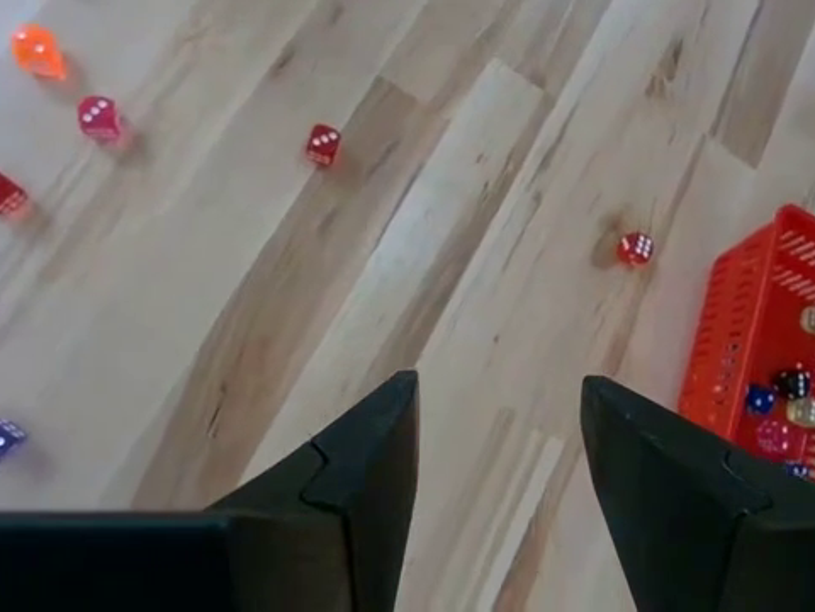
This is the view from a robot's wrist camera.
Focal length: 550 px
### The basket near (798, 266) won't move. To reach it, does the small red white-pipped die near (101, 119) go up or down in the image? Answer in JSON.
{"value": "down"}

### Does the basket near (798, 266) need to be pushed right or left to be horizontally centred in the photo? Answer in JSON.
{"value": "left"}

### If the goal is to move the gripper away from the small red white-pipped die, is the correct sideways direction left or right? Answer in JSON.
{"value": "right"}

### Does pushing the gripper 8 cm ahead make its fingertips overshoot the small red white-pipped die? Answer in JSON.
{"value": false}

